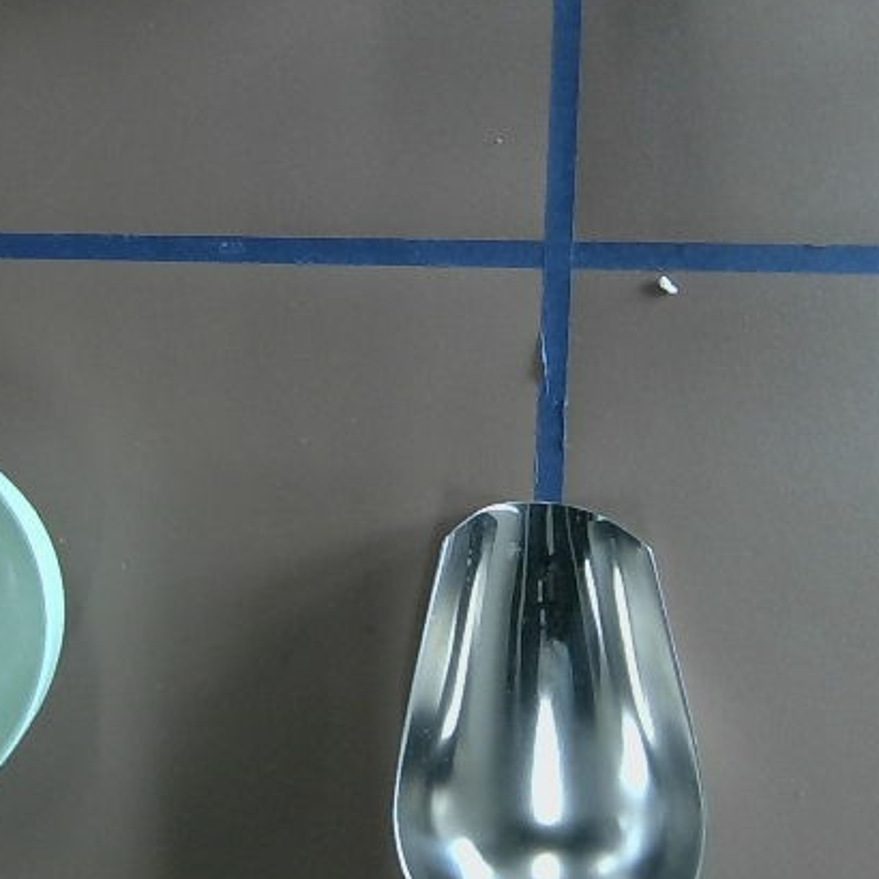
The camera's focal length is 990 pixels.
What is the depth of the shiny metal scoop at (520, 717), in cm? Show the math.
Actual span ≈ 9.2 cm
Opposite edges: (406, 717), (689, 717)
Span in the image = 689 - 406 = 283 px
Distance = focal length * actual span / span in the image = 990 * 9.2 / 283 = 32.2 cm
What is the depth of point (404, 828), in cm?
31.5
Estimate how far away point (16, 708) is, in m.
0.35
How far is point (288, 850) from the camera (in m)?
0.36
